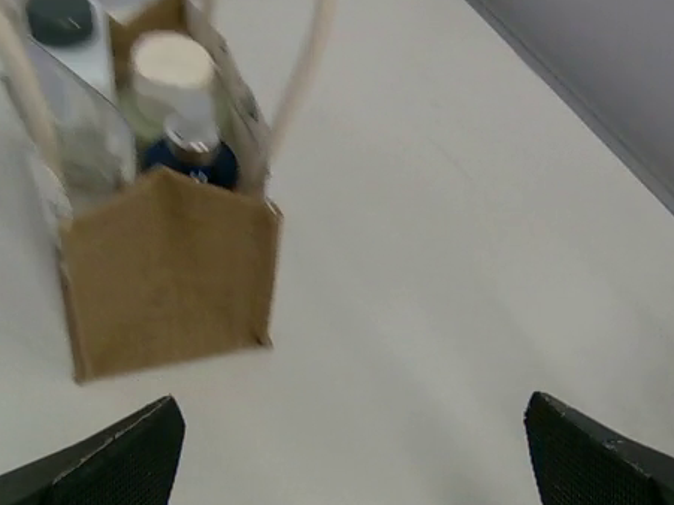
Tell me whether the canvas bag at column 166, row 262 is left or right of the end effector. Answer in a sentence.
Answer: With the gripper as reference, the canvas bag sits to the left.
How far is the dark round cap from where the fingertips are? Answer in a sentence.
Answer: Right now, the dark round cap is 0.303 m from the gripper tips.
Report the distance the canvas bag lies ahead of the fingertips along the gripper's heading. Answer in a sentence.
Answer: Looking down the gripper's axis, the fingertips are behind the canvas bag by 0.174 m.
